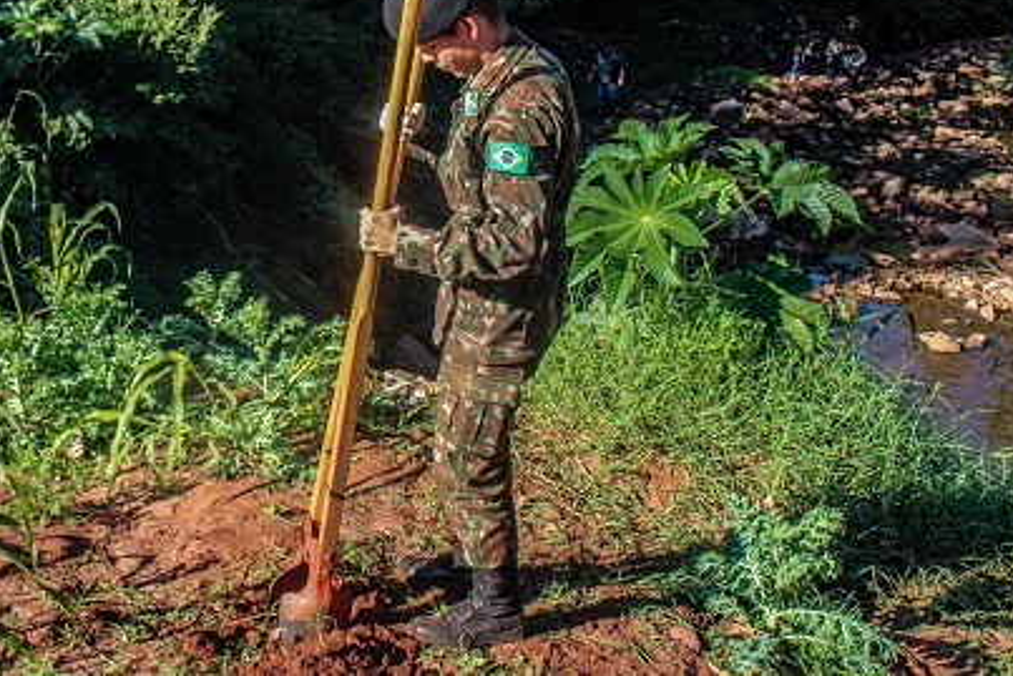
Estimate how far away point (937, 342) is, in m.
7.223
